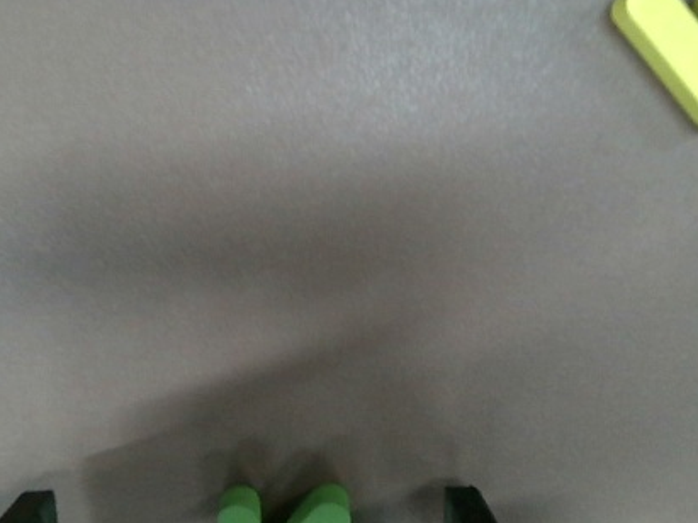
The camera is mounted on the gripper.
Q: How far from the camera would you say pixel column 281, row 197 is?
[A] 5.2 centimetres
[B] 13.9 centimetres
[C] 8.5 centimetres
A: [B]
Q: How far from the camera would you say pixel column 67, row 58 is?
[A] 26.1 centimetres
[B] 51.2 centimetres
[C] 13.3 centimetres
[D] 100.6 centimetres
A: [C]
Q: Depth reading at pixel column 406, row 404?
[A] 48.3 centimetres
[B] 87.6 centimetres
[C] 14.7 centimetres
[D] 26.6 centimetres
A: [C]
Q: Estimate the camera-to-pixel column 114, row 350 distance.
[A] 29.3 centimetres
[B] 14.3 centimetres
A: [B]
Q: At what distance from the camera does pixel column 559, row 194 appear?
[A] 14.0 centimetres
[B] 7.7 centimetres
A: [A]
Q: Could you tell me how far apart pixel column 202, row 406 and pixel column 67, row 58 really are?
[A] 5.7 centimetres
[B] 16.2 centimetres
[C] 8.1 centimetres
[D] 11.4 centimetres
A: [C]
